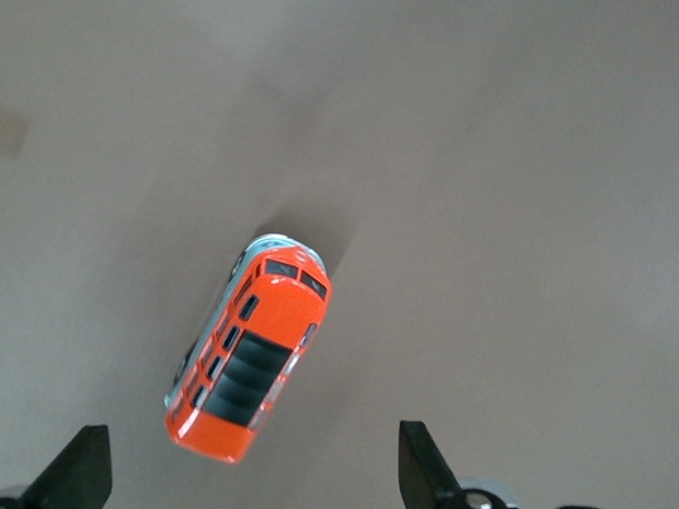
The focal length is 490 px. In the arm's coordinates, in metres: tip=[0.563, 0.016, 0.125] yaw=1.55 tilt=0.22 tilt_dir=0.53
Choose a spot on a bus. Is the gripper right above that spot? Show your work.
Bus: at (250, 350)
Where the gripper would land: (248, 333)
Error right in the image ~ 0.000 m
Error up in the image ~ -0.009 m
Image right, in the arm's axes = (cos(yaw), sin(yaw)) = (cos(1.55), sin(1.55)) = (0.021, 1.000)
Image up, in the arm's axes = (-sin(yaw), cos(yaw)) = (-1.000, 0.021)
Move = error right * image right + error up * image up = 0.000 * (0.021, 1.000) + (-0.009) * (-1.000, 0.021) = (0.009, 0.000) m
Target = tip + move = (0.563, 0.016) + (0.009, 0.000) = (0.572, 0.016) m
Distance to move = sqrt(0.009**2 + 0.000**2) = 0.009 m
Lined up (within 0.02 m)? 0.009 < 0.02, so yes
